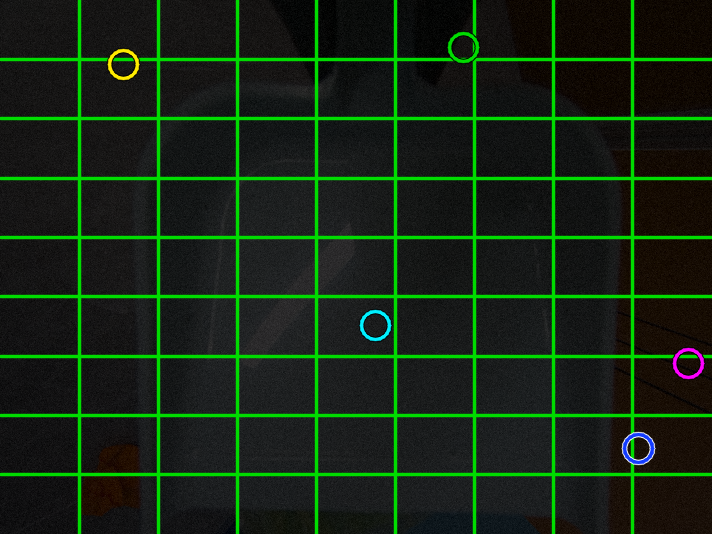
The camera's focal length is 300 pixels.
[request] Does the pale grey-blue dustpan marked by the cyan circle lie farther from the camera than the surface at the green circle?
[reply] nope
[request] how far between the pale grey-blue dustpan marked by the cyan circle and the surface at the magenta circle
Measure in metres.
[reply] 0.450 m
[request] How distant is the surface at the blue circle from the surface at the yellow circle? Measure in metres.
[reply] 0.650 m
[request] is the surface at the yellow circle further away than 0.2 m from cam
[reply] yep
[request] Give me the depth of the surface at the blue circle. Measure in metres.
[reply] 0.305 m
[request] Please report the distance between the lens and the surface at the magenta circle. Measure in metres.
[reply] 0.320 m
